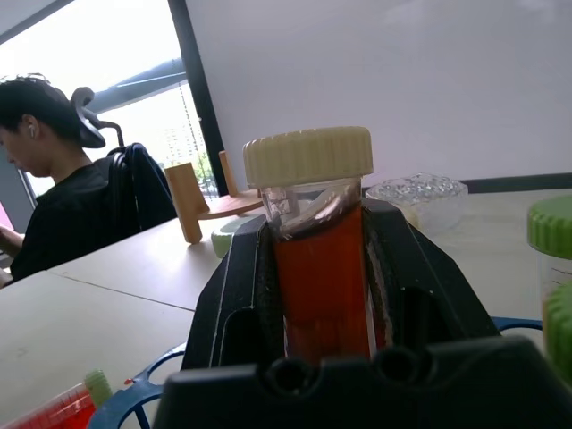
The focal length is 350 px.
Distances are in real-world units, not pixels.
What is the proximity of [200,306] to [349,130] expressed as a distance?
49 mm

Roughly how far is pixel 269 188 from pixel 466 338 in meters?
0.050

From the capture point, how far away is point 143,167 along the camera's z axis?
103.7cm

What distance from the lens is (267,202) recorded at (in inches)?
3.41

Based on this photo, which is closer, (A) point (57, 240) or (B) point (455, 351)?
(B) point (455, 351)

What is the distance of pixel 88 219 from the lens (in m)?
0.958

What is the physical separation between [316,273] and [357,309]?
0.015 metres

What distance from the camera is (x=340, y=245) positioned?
0.277 ft

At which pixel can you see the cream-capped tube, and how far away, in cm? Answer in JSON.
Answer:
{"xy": [313, 260], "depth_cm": 8.4}

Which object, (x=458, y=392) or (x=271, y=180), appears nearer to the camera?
(x=458, y=392)

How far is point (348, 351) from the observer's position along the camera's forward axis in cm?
9.0

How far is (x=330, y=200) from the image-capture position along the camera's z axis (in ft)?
0.270

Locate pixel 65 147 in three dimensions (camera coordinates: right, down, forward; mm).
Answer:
(-649, -202, 1053)

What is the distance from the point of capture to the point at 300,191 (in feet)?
0.269

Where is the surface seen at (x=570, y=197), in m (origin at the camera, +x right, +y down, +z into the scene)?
(0.097, -0.005, 0.117)

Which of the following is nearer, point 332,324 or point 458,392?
point 458,392

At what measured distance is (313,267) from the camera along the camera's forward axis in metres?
0.085

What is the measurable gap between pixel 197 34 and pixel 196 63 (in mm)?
72
